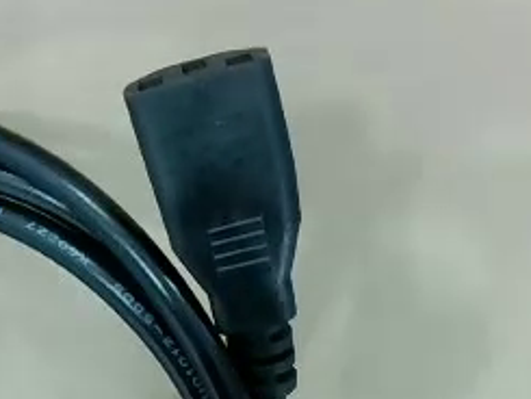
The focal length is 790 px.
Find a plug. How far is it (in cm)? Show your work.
Position in the image: (215, 187)
Edges: (175, 254), (300, 218)
Size in pixels = √((300 − 175)² + (254 − 218)²) = 130 px
Actual size ≈ 2.0 cm
Depth = focal length × actual size ÷ size in pixels = 790 × 2.0 ÷ 130 = 12.2 cm
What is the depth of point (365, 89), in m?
0.195
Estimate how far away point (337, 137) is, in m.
0.200
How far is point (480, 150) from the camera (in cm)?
20.4
